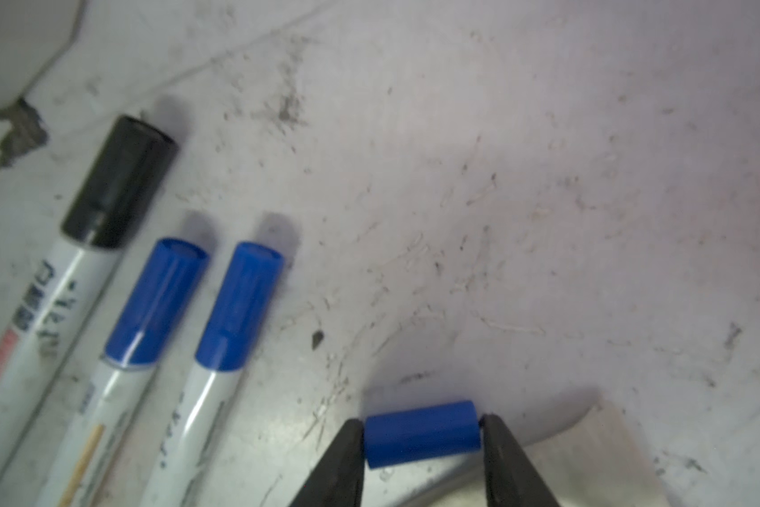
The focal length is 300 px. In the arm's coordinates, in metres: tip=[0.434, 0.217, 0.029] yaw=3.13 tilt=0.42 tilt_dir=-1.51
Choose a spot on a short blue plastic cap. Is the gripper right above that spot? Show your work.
Short blue plastic cap: pixel (421, 435)
Spot straight below the gripper: (417, 432)
Error right in the image ~ 0.001 m
Error up in the image ~ 0.001 m
Image right, in the arm's axes = (cos(yaw), sin(yaw)) = (cos(3.13), sin(3.13)) = (-1.000, 0.012)
Image up, in the arm's axes = (-sin(yaw), cos(yaw)) = (-0.012, -1.000)
Move = error right * image right + error up * image up = 0.001 * (-1.000, 0.012) + 0.001 * (-0.012, -1.000) = (-0.001, -0.001) m
Target = tip + move = (0.434, 0.217) + (-0.001, -0.001) = (0.433, 0.216) m
Length of the move = sqrt((-0.001)**2 + (-0.001)**2) = 0.001 m
Lined up (within 0.02 m)? 0.001 < 0.02, so yes
